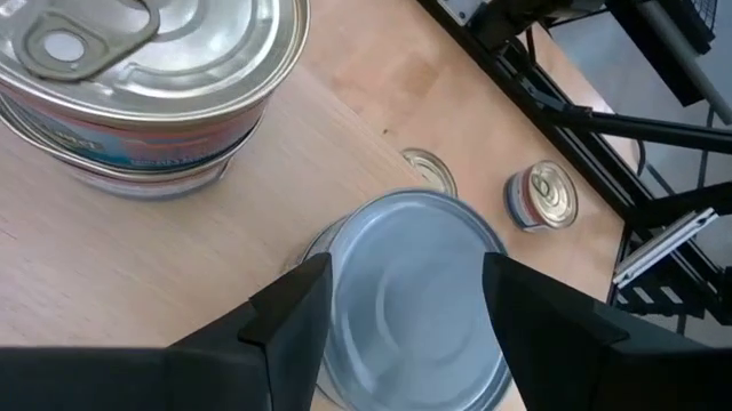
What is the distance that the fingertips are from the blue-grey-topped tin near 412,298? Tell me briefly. Right now, the blue-grey-topped tin near 412,298 is 2.0 cm from the gripper tips.
